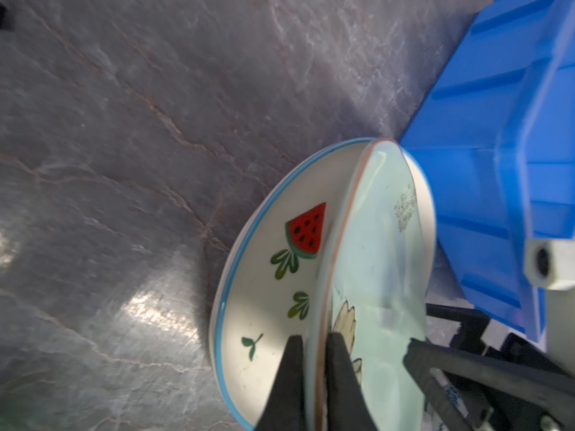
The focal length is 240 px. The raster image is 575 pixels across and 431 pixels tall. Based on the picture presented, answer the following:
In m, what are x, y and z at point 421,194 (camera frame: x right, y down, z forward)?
(0.115, -0.017, 0.197)

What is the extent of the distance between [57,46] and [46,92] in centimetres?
1.7

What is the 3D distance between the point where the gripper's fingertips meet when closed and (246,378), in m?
0.075

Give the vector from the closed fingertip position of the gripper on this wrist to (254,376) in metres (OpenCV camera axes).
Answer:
(-0.028, 0.043, 0.058)

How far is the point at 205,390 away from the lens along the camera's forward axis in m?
0.165

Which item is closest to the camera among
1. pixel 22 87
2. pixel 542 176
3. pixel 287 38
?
pixel 22 87

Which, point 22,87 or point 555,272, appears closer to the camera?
point 22,87

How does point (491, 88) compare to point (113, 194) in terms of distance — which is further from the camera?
point (491, 88)

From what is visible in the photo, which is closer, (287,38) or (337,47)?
(287,38)

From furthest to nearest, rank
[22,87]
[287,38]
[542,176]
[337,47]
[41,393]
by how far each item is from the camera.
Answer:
[542,176] → [337,47] → [287,38] → [41,393] → [22,87]

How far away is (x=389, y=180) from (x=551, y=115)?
34.4 centimetres

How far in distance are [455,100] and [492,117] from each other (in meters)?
0.047

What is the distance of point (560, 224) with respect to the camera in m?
0.360

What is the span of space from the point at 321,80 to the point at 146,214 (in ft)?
0.444

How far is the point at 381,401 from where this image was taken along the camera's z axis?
16.8 centimetres

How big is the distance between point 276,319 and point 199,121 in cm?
11.7

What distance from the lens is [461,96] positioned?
0.192 m

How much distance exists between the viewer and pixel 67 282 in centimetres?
11.9

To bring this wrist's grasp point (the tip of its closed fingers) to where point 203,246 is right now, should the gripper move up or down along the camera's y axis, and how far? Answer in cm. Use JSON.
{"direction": "up", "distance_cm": 3.2}

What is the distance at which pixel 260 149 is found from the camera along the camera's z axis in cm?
15.5

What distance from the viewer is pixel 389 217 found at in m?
0.160

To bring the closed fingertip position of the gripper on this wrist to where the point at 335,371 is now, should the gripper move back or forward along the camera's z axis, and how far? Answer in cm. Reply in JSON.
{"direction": "back", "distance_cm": 2.2}

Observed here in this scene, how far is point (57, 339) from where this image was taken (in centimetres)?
12.1

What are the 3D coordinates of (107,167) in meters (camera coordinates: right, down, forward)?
(-0.081, -0.020, 0.119)

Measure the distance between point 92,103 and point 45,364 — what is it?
11.0 cm

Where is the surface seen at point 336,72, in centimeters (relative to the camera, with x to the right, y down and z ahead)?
(3.7, -9.8, 17.4)

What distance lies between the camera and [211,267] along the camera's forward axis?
152 millimetres
